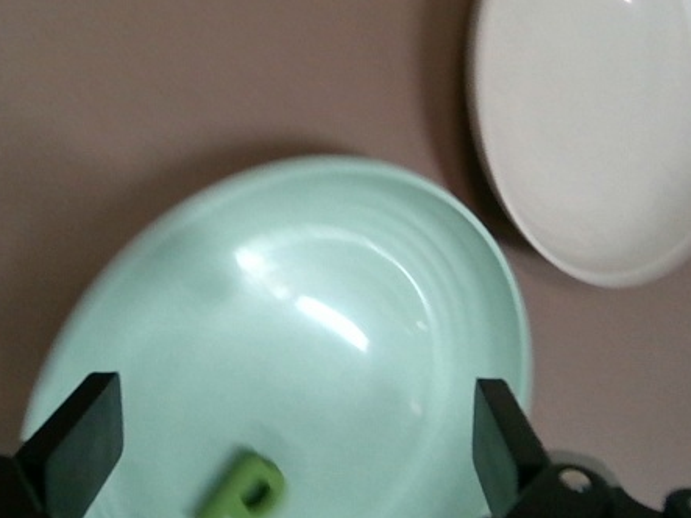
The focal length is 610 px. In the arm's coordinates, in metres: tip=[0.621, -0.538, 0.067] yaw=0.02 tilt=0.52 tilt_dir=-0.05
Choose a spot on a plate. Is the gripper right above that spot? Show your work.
Plate: pixel (618, 61)
Going straight down, the gripper lands at: (221, 332)
Gap right in the picture ≈ 0.212 m
Gap up in the picture ≈ 0.102 m
Picture right, in the arm's axes = (cos(yaw), sin(yaw)) = (cos(0.02), sin(0.02)) = (1.000, 0.020)
Picture up, in the arm's axes = (-sin(yaw), cos(yaw)) = (-0.020, 1.000)
Move = gap right × picture right + gap up × picture up = 0.212 × (1.000, 0.020) + 0.102 × (-0.020, 1.000) = (0.210, 0.106) m
Goal = tip + move = (0.621, -0.538) + (0.210, 0.106) = (0.831, -0.432) m
Distance to move = √(0.210² + 0.106²) = 0.235 m
Lined up (within 0.02 m)? 0.235 ≥ 0.02, so no
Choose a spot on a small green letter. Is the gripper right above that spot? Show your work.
Small green letter: pixel (247, 495)
Going straight down, the gripper lands at: (221, 332)
Gap right in the picture ≈ 0.006 m
Gap up in the picture ≈ -0.064 m
Picture right, in the arm's axes = (cos(yaw), sin(yaw)) = (cos(0.02), sin(0.02)) = (1.000, 0.020)
Picture up, in the arm's axes = (-sin(yaw), cos(yaw)) = (-0.020, 1.000)
Move = gap right × picture right + gap up × picture up = 0.006 × (1.000, 0.020) + (-0.064) × (-0.020, 1.000) = (0.007, -0.064) m
Goal = tip + move = (0.621, -0.538) + (0.007, -0.064) = (0.628, -0.602) m
Distance to move = √(0.007² + (-0.064)²) = 0.064 m
Lined up (within 0.02 m)? 0.064 ≥ 0.02, so no
